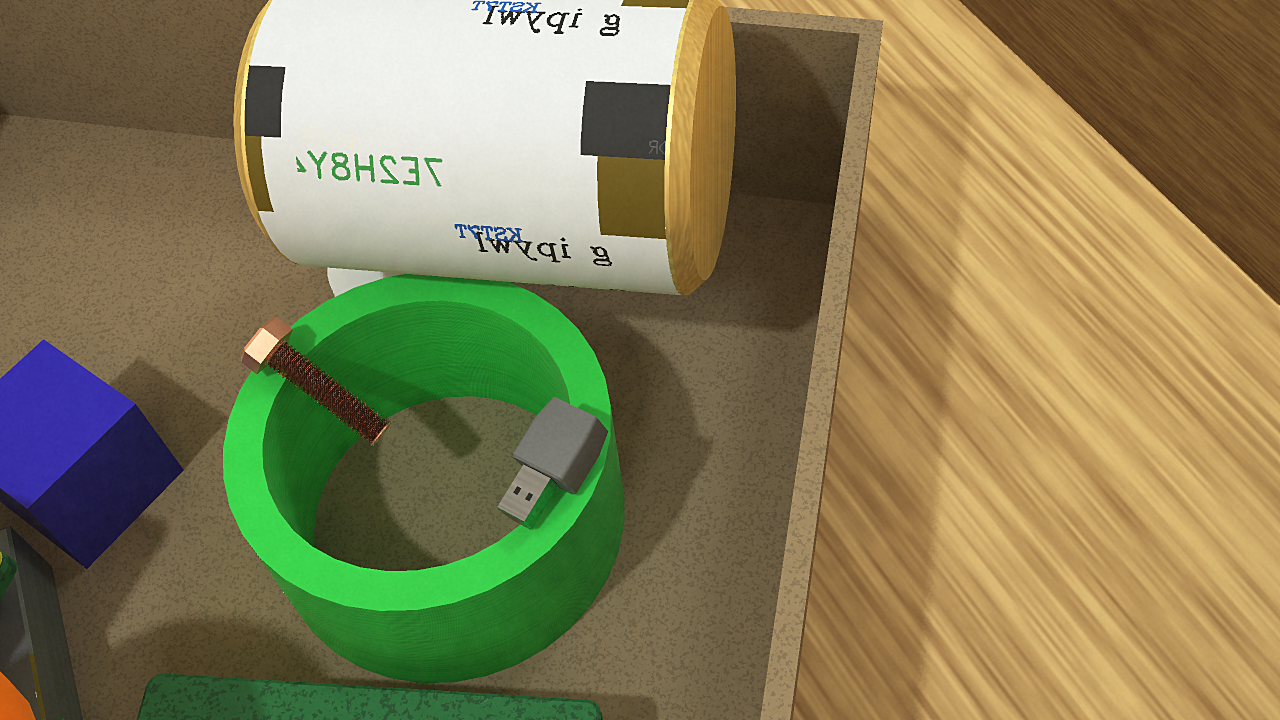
The picture puts the spot at 997,471 at a depth of 37.0 centimeters.
Between the bolt located at 310,379 and the spot at 61,248, the one more in the foreground is the bolt located at 310,379.
The estimated depth of the plug located at 552,459 from the camera is 30.8 centimeters.
The distance between the lens and the cube located at 76,454 is 34.4 centimeters.
Subtracting the depth of the spot at 499,549 from that of the spot at 510,363 gives 5.7 centimeters.
The 3D distance between the plug located at 552,459 and the bolt located at 310,379 comes to 6.9 centimeters.
Of the spot at 1005,449 and the spot at 555,6, the one nearer the lens is the spot at 555,6.
In this image, the depth of the spot at 326,569 is roughly 31.0 centimeters.
